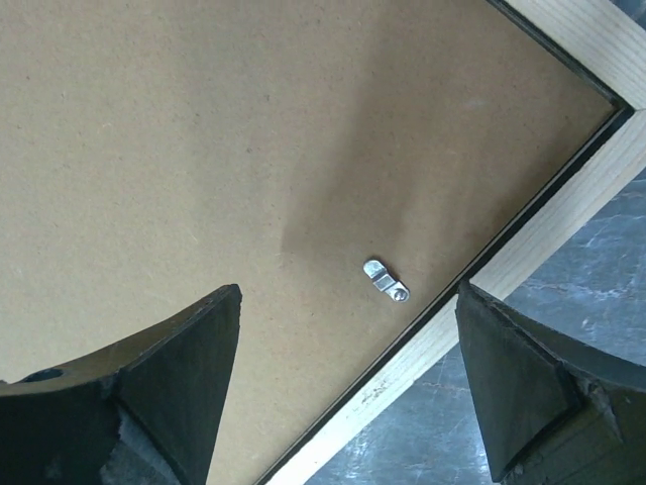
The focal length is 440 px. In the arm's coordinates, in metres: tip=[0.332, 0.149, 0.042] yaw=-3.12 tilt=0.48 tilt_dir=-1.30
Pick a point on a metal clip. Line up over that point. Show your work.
Metal clip: pixel (385, 282)
Spot straight below the gripper: (358, 254)
Gap right in the image ≈ 0.011 m
Gap up in the image ≈ -0.011 m
Image right, in the arm's axes = (cos(yaw), sin(yaw)) = (cos(-3.12), sin(-3.12)) = (-1.000, -0.022)
Image up, in the arm's axes = (-sin(yaw), cos(yaw)) = (0.022, -1.000)
Move = gap right × image right + gap up × image up = 0.011 × (-1.000, -0.022) + (-0.011) × (0.022, -1.000) = (-0.011, 0.011) m
Target = tip + move = (0.332, 0.149) + (-0.011, 0.011) = (0.321, 0.160) m
Distance to move = √((-0.011)² + 0.011²) = 0.016 m
Lined up to begin with (within 0.02 m)? 0.016 < 0.02, so yes
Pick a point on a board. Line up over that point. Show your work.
Board: pixel (186, 147)
Spot straight below the gripper: (358, 254)
Gap right in the image ≈ -0.067 m
Gap up in the image ≈ 0.042 m
Image right, in the arm's axes = (cos(yaw), sin(yaw)) = (cos(-3.12), sin(-3.12)) = (-1.000, -0.022)
Image up, in the arm's axes = (-sin(yaw), cos(yaw)) = (0.022, -1.000)
Move = gap right × image right + gap up × image up = -0.067 × (-1.000, -0.022) + 0.042 × (0.022, -1.000) = (0.068, -0.041) m
Target = tip + move = (0.332, 0.149) + (0.068, -0.041) = (0.400, 0.108) m
Distance to move = √(0.068² + (-0.041)²) = 0.079 m
Lined up to begin with (within 0.02 m)? 0.079 ≥ 0.02, so no
